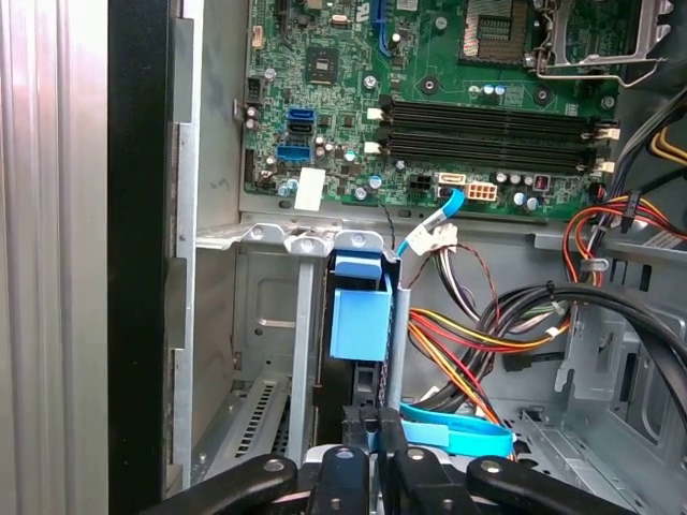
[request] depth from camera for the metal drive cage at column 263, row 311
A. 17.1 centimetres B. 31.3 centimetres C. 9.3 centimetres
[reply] B
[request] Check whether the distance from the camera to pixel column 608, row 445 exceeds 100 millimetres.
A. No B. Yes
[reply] B
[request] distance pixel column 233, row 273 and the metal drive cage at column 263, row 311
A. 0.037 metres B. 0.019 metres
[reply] A
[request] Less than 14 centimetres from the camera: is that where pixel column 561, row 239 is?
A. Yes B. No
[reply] B
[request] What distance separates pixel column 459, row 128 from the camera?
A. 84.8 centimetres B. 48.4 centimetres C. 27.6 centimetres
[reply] C
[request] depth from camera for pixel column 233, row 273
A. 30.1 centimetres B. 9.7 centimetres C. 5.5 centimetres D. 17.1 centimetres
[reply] A
